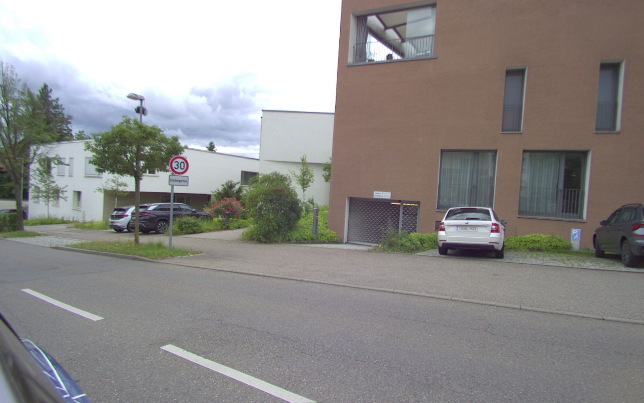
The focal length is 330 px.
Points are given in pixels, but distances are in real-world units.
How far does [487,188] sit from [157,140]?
43.0 ft

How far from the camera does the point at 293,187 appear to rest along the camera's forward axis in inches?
559

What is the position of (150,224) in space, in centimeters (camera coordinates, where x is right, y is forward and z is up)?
(-880, 1764, -122)

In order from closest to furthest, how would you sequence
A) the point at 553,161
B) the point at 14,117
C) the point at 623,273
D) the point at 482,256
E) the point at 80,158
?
the point at 623,273 → the point at 482,256 → the point at 553,161 → the point at 14,117 → the point at 80,158

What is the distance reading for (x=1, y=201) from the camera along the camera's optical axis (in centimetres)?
4359

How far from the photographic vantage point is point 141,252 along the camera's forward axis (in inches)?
404

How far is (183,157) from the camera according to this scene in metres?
10.7

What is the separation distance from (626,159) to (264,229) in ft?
44.2

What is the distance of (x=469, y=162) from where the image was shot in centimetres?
1455

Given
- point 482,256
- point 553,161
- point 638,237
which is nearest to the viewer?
point 638,237

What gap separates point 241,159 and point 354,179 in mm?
27843

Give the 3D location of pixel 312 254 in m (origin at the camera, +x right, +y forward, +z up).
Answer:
(-0.13, 10.22, -1.61)

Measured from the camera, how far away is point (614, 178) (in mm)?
12169

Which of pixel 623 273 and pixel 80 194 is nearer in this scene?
pixel 623 273

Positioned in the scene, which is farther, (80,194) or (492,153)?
(80,194)

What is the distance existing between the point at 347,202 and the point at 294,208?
2985mm

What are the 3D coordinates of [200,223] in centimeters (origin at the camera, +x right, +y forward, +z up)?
(-657, 1893, -125)

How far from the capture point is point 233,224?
65.1ft

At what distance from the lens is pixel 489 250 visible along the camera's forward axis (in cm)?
959

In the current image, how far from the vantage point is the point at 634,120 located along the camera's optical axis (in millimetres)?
11981

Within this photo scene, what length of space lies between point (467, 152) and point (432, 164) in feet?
5.26

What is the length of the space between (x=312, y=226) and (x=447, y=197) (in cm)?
620

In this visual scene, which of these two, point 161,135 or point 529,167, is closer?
point 161,135
